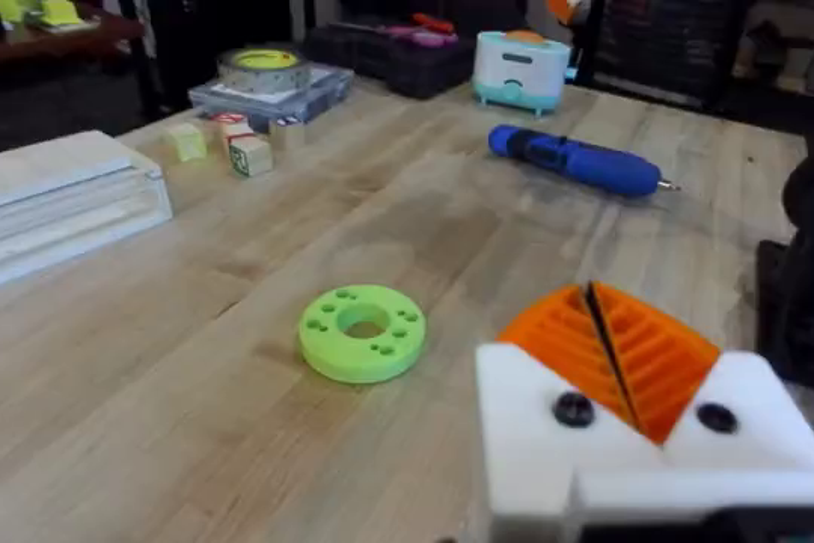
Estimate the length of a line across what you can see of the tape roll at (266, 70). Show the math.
Real size ≈ 10.8 cm
Edge pixels: (219, 70), (308, 70)
Size in the image = 308 - 219 = 89 px
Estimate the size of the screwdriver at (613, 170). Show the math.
Real size ≈ 23.5 cm
Edge pixels: (490, 135), (680, 190)
Size in the image = √((680 - 490)² + (190 - 135)²) = 198 px
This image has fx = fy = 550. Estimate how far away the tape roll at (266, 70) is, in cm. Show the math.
Depth = focal length · real size / size in the image = 550 · 10.8 / 89 = 66.7 cm
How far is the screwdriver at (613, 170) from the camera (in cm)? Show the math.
Depth = focal length · real size / size in the image = 550 · 23.5 / 198 = 65.3 cm
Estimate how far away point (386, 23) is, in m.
0.89
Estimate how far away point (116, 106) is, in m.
2.74
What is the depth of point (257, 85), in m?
0.68
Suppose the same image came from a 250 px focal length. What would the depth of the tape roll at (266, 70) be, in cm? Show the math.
Depth = focal length · real size / size in the image = 250 · 10.8 / 89 = 30.3 cm
